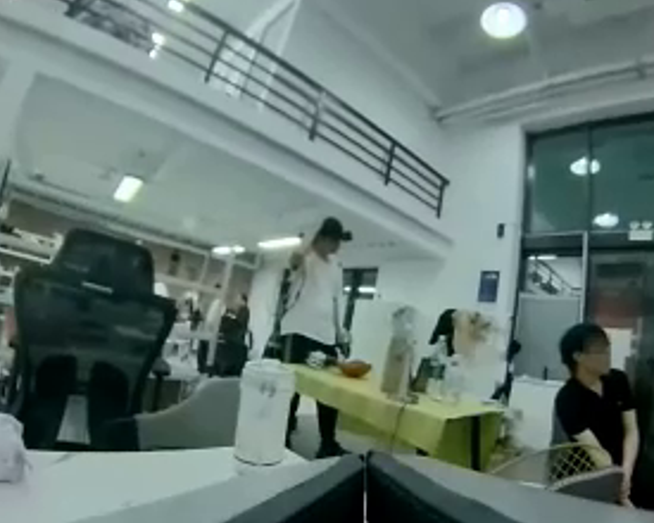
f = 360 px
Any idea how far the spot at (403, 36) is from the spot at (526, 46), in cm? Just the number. 187.3
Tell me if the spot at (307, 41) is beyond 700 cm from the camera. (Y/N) N.
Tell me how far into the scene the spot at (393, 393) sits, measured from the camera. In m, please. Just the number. 1.638
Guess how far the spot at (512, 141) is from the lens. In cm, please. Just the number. 509.7
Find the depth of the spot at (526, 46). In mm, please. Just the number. 4496
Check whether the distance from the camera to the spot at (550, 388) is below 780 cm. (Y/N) Y.
